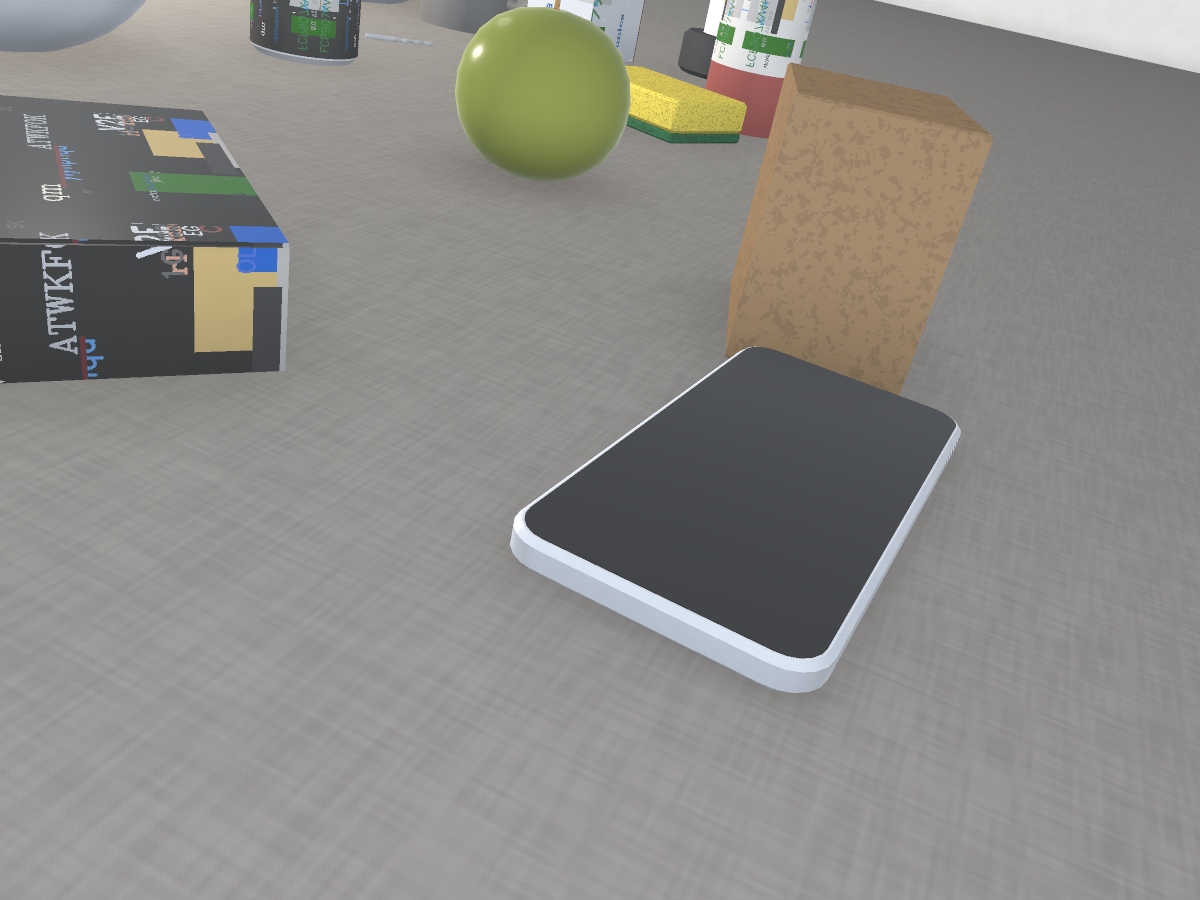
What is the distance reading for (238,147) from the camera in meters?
0.429

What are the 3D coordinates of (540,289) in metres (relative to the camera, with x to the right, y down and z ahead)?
(-0.021, -0.056, 0.346)

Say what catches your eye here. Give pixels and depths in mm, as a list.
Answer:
- sponge (681,110): 600 mm

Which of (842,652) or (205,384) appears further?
(205,384)

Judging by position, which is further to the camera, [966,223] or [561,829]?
[966,223]

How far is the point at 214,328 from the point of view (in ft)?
0.801

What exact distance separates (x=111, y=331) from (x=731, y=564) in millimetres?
153

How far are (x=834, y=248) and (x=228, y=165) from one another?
0.592ft

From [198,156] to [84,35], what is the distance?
0.948 feet

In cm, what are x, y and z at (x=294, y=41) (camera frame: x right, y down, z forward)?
(-18.5, -24.8, 60.3)

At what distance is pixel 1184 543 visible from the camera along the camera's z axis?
26.8 centimetres

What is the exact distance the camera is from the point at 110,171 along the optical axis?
0.265m

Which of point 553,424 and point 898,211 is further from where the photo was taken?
point 898,211

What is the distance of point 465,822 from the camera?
0.146 m

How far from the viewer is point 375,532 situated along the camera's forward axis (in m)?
0.204

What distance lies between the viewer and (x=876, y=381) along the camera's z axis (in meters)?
0.319

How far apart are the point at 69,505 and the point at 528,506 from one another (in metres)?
0.090

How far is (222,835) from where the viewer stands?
0.449ft
